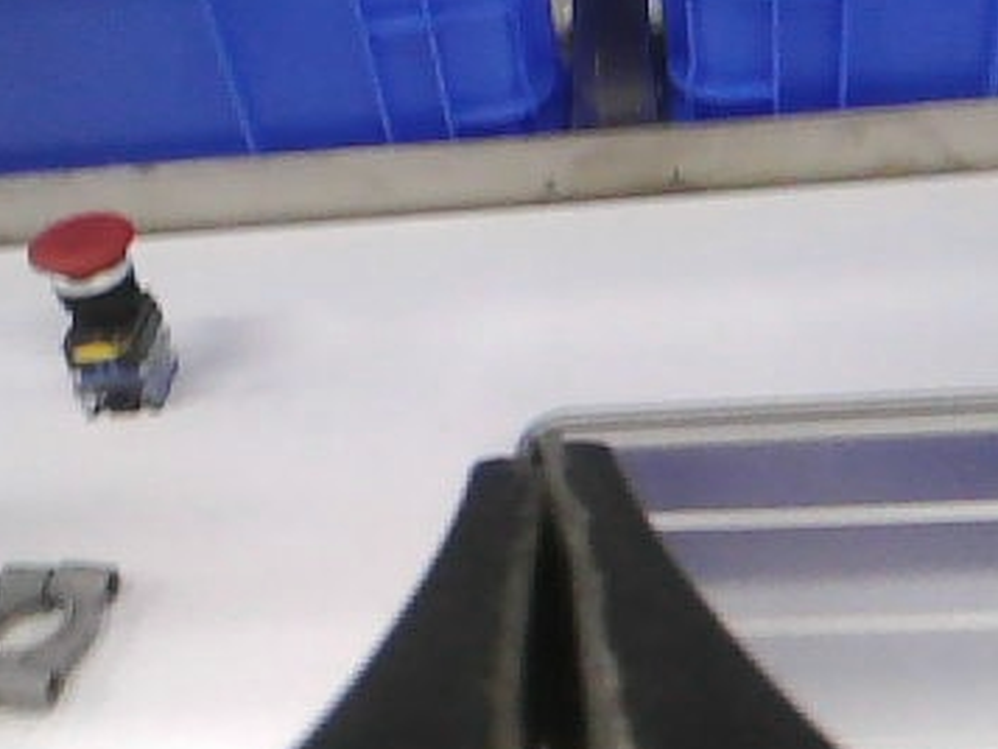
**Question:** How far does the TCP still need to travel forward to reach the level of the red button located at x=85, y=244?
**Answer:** About 36.5 cm

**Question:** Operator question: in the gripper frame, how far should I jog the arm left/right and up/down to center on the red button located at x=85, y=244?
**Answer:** 16.5 cm to the left, 12.9 cm down

